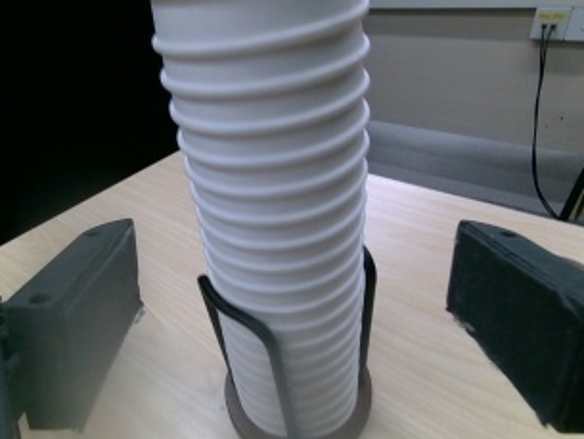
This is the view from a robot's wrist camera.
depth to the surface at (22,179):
120.4 cm
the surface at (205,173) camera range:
17.3 cm
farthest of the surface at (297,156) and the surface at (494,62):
the surface at (494,62)
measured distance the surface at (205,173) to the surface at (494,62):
150.7 cm
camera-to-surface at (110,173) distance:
140.4 cm
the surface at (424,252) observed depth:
43.6 cm
